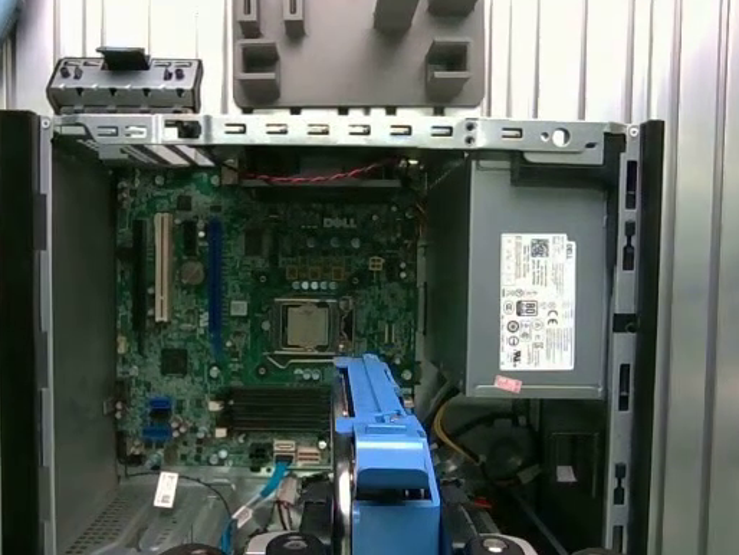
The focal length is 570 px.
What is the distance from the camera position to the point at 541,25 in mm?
485

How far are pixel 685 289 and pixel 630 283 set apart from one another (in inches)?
8.48

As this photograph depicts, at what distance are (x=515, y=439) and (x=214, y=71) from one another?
1.299 feet

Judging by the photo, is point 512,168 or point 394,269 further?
point 394,269

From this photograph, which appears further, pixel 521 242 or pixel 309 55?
pixel 309 55

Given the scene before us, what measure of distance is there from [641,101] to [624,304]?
0.252 metres

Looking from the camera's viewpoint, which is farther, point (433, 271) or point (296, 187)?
point (433, 271)

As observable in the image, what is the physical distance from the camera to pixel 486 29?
1.586 feet

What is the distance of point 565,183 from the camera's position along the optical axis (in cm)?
32.5

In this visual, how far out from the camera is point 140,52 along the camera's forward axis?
332 mm

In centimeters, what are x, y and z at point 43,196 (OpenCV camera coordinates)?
(-17.7, -4.4, 29.8)

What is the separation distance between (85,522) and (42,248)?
0.665ft

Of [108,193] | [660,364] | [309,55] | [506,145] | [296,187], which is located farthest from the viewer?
[660,364]

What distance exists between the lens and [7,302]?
0.293 metres

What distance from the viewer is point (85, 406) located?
39.0cm

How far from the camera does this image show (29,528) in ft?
0.970

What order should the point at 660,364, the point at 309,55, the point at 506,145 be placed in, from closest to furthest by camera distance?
the point at 506,145
the point at 309,55
the point at 660,364

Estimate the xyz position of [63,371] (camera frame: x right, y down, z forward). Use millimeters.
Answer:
(-184, 57, 329)

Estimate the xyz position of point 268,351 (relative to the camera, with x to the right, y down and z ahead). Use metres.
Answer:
(-0.082, 0.060, 0.456)

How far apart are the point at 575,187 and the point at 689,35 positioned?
0.896 ft

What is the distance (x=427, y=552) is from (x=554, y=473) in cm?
22.8

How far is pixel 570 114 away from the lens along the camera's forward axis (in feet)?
1.598

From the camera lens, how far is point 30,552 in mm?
296
